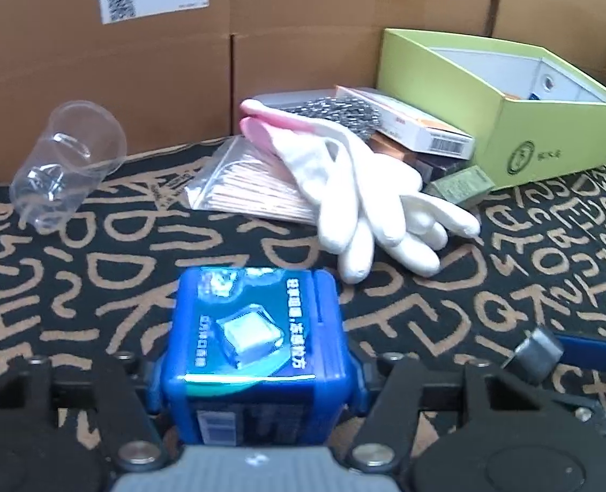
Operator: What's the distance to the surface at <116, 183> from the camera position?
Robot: That's 0.276 meters.
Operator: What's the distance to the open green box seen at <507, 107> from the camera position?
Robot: That's 0.253 meters.
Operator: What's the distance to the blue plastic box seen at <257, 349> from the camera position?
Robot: That's 0.111 meters.
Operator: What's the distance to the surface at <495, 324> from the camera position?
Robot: That's 0.211 meters.
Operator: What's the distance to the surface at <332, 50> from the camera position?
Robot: That's 0.344 meters.
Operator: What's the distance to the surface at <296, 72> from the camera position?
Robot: That's 0.341 meters.
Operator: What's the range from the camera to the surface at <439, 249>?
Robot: 0.255 meters.
